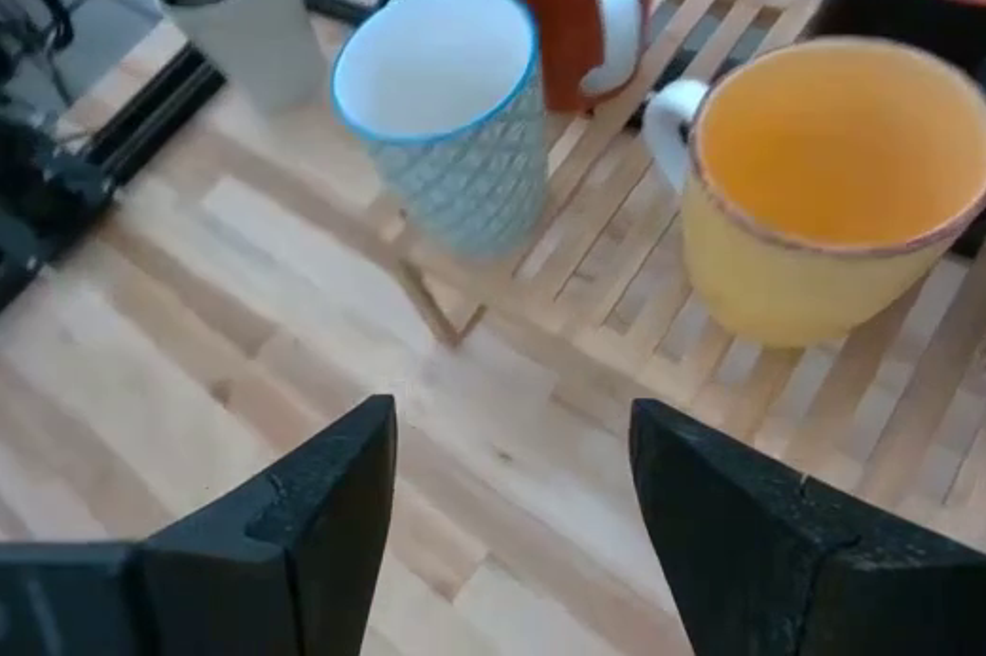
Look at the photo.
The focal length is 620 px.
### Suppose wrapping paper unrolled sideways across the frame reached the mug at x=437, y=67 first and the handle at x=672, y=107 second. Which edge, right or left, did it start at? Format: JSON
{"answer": "left"}

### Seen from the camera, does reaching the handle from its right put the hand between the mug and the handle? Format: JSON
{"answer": "no"}

